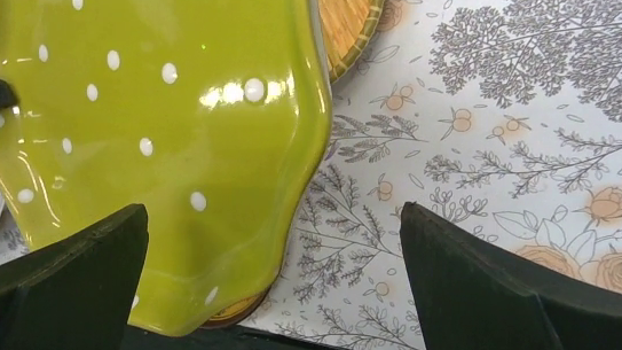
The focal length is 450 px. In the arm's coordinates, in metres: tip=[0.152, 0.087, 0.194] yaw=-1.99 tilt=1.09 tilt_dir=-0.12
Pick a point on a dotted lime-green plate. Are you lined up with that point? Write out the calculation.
Dotted lime-green plate: pixel (138, 4)
Going straight down, the gripper lands at: (273, 213)
Error right in the image ≈ -0.046 m
Error up in the image ≈ 0.077 m
Image right, in the arm's axes = (cos(yaw), sin(yaw)) = (cos(-1.99), sin(-1.99)) = (-0.407, -0.913)
Image up, in the arm's axes = (-sin(yaw), cos(yaw)) = (0.913, -0.407)
Move = error right * image right + error up * image up = -0.046 * (-0.407, -0.913) + 0.077 * (0.913, -0.407) = (0.089, 0.011) m
Target = tip + move = (0.152, 0.087) + (0.089, 0.011) = (0.241, 0.098) m
Length of the move = sqrt(0.089^2 + 0.011^2) = 0.090 m
Lined up (within 0.02 m)? 0.090 >= 0.02, so no
